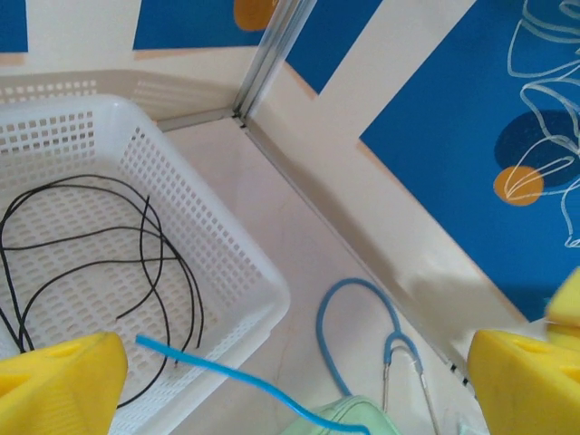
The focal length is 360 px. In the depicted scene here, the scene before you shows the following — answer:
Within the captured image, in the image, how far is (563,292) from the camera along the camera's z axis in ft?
0.385

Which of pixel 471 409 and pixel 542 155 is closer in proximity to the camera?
pixel 542 155

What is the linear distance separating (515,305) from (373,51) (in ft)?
1.559

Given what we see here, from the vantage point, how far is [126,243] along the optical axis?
446mm

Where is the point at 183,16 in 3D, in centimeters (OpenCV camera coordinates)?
(-14.8, -27.6, 48.8)

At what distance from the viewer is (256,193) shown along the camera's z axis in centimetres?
62.1

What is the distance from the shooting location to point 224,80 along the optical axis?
66.7 cm

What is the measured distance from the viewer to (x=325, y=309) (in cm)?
54.8

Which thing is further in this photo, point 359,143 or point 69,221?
point 359,143

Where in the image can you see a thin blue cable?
[218, 370]

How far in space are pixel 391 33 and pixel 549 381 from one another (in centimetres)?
58.2

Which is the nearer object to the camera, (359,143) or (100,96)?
(100,96)

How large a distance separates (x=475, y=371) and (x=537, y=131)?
507 mm

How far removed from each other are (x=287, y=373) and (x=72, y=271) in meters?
0.286

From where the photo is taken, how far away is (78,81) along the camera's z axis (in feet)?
1.493

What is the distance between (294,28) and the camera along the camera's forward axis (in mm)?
630

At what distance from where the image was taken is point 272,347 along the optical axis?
47.2 centimetres

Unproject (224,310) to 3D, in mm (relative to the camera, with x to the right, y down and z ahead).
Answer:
(-84, 119, 453)
